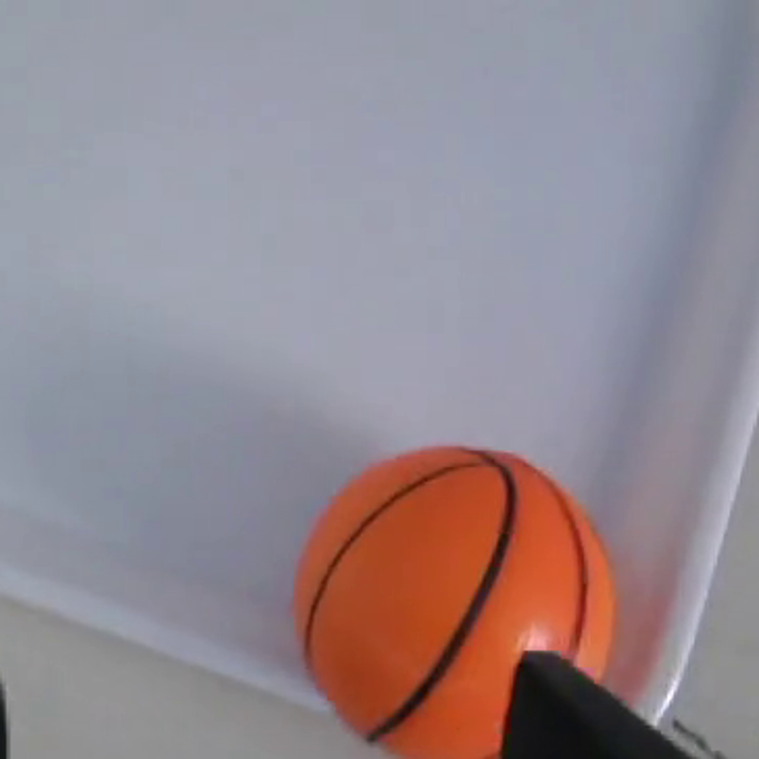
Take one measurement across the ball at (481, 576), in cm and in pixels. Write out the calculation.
Real size ≈ 5.3 cm
Endpoints: (326, 696), (576, 504)
Size in the image = √((576 − 326)² + (696 − 504)²) = 315 px
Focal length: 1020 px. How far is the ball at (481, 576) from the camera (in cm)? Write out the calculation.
Depth = focal length × real size ÷ size in the image = 1020 × 5.3 ÷ 315 = 17.2 cm
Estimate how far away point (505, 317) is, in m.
0.237
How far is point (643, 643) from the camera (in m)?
0.212
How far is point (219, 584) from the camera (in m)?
0.238
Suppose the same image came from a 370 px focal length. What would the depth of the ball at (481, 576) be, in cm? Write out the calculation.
Depth = focal length × real size ÷ size in the image = 370 × 5.3 ÷ 315 = 6.2 cm
